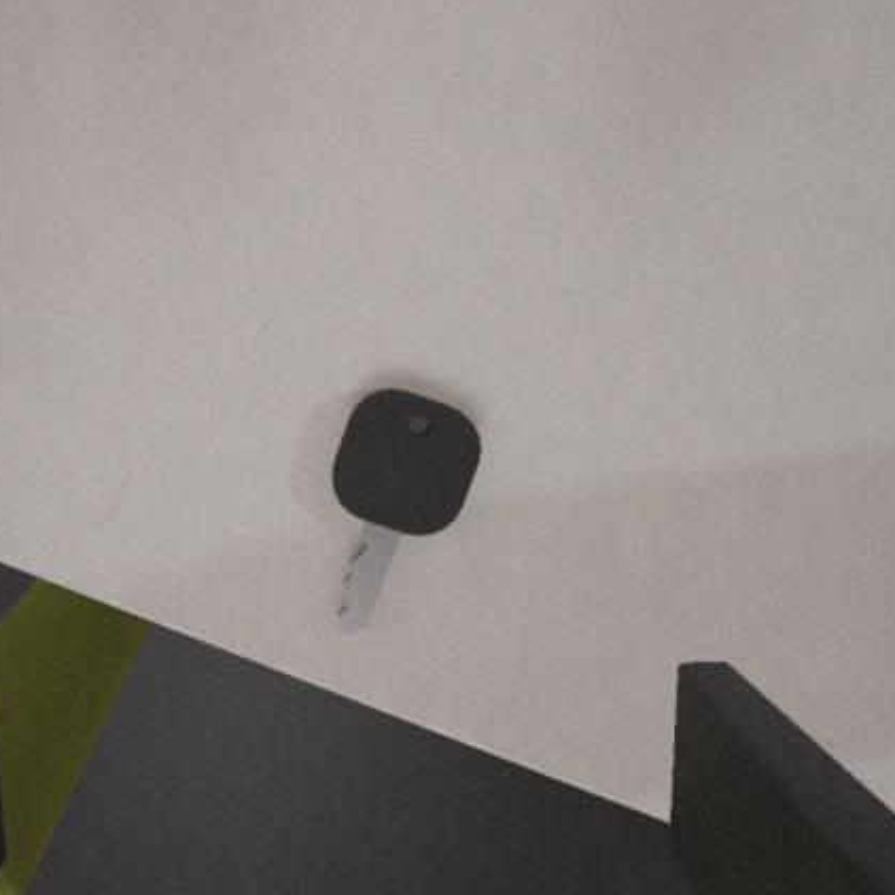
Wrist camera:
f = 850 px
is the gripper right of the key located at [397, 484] no
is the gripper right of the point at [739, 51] no
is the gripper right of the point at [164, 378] yes
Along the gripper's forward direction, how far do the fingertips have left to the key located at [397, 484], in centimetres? 7.5 cm or so.
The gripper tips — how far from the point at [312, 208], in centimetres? Close to 10.4 cm.
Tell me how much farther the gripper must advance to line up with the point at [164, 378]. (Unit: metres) I'd say 0.078 m.
